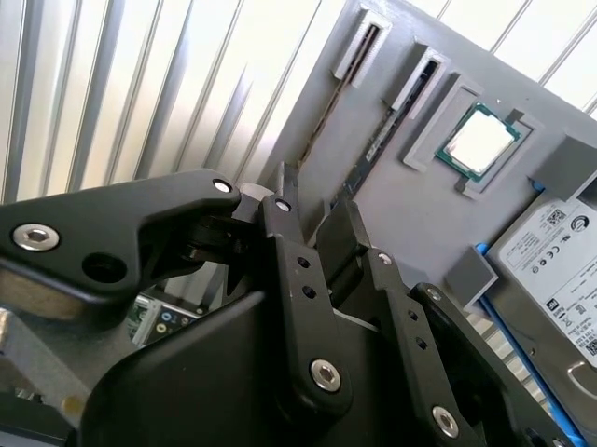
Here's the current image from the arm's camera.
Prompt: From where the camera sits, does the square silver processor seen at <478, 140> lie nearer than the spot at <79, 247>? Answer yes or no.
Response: no

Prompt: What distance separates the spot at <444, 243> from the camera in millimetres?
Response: 271 millimetres

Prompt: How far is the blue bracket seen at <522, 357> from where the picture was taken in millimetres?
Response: 215 millimetres

